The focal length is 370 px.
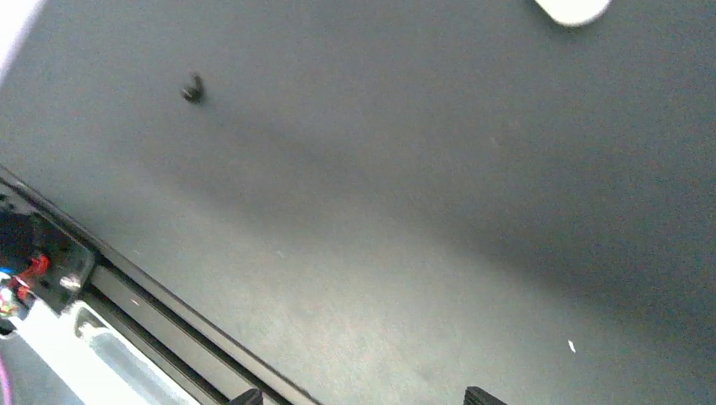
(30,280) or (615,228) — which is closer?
(615,228)

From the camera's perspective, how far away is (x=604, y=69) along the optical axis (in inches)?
9.75

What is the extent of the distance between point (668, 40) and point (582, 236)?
0.14 metres

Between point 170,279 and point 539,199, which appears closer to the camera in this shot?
point 539,199

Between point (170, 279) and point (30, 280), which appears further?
point (30, 280)

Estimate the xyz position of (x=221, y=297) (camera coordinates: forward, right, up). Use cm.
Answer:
(31.0, -11.3, -8.0)

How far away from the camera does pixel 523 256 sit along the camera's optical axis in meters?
0.24

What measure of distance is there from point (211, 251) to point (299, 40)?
208 mm

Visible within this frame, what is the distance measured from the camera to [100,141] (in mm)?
400

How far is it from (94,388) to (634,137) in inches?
18.95

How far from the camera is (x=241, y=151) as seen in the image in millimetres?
333

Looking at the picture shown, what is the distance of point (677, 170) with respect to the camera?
22.3 cm

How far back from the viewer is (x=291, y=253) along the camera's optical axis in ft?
0.97

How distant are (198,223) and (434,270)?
214mm

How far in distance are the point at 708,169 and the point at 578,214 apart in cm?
7.6

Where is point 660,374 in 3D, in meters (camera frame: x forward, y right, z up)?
(0.206, 0.175, -0.097)

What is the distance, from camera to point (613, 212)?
0.23 meters

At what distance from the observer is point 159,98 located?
38.3cm

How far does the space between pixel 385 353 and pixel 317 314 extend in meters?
0.06

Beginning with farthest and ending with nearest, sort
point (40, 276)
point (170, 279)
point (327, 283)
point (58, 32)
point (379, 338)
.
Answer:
point (58, 32) → point (40, 276) → point (170, 279) → point (327, 283) → point (379, 338)

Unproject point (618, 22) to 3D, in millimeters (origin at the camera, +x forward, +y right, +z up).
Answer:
(251, 184, 126)

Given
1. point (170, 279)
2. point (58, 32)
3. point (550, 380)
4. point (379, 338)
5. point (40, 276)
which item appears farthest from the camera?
point (58, 32)

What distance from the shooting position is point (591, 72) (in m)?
0.25
